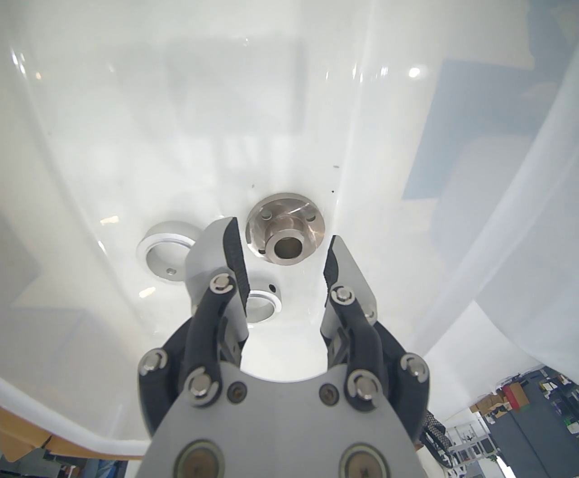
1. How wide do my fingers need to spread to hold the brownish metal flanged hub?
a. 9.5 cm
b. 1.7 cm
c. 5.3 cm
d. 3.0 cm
c
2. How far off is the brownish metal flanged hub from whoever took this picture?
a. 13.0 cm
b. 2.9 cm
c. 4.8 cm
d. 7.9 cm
a
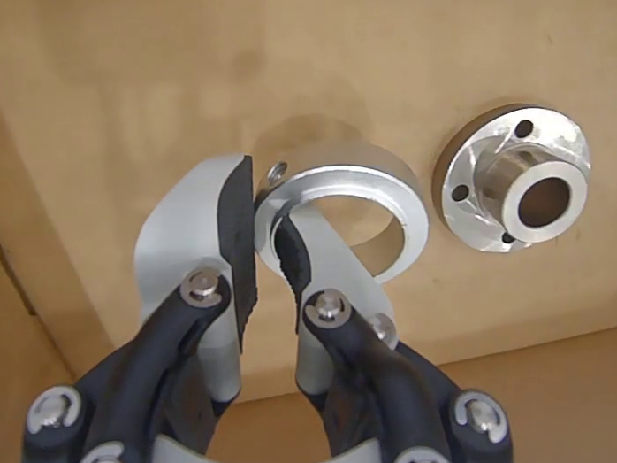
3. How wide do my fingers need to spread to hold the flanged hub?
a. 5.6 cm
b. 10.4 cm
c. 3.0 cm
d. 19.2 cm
a
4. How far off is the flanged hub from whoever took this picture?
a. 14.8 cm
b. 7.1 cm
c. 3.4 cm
a
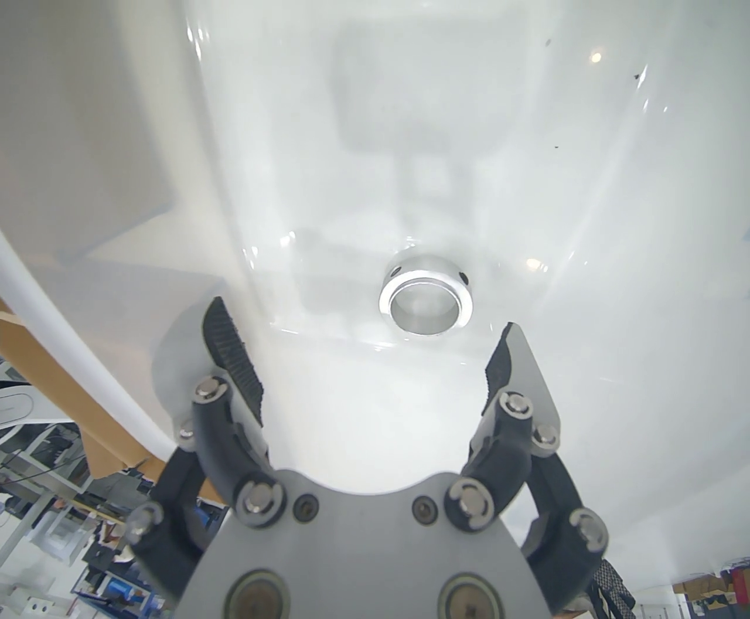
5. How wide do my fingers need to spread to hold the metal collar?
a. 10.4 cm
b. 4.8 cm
b
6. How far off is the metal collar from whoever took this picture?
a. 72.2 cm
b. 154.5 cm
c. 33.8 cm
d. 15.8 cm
d
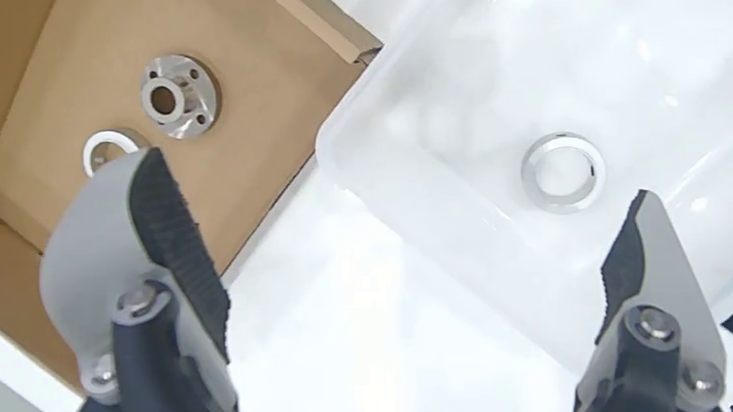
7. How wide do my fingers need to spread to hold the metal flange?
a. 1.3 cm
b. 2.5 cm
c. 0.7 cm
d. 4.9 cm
d
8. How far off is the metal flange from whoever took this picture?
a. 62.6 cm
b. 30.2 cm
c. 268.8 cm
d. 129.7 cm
b
